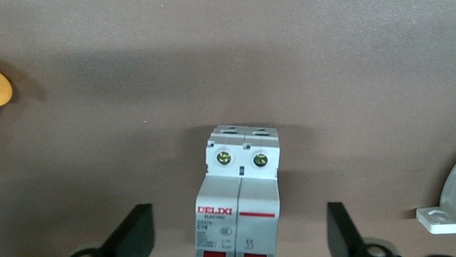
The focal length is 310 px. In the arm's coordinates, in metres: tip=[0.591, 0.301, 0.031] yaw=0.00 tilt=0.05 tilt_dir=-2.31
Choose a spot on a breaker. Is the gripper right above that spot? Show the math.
Breaker: pixel (239, 212)
Spot straight below the gripper: (240, 210)
Gap right in the picture ≈ 0.002 m
Gap up in the picture ≈ 0.014 m
Picture right, in the arm's axes = (cos(yaw), sin(yaw)) = (cos(0.00), sin(0.00)) = (1.000, 0.000)
Picture up, in the arm's axes = (-sin(yaw), cos(yaw)) = (0.000, 1.000)
Move = gap right · picture right + gap up · picture up = 0.002 · (1.000, 0.000) + 0.014 · (0.000, 1.000) = (0.002, 0.014) m
Target = tip + move = (0.591, 0.301) + (0.002, 0.014) = (0.593, 0.315) m
Distance to move = √(0.002² + 0.014²) = 0.014 m
Lined up (within 0.02 m)? 0.014 < 0.02, so yes
